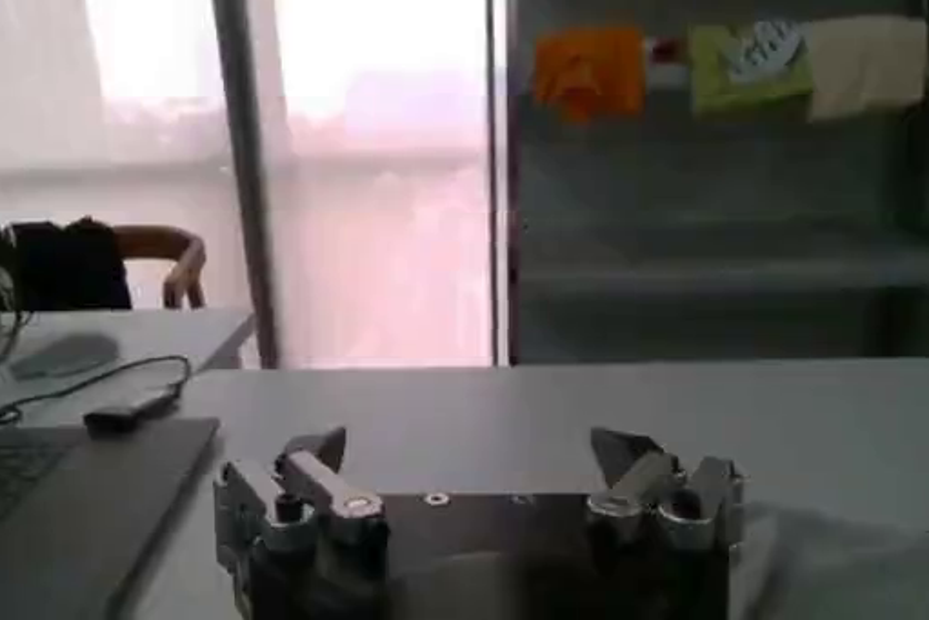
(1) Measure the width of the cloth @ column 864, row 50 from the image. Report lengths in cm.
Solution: Looks like 18.6 centimeters.
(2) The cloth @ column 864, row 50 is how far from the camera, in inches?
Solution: Close to 38.8 inches.
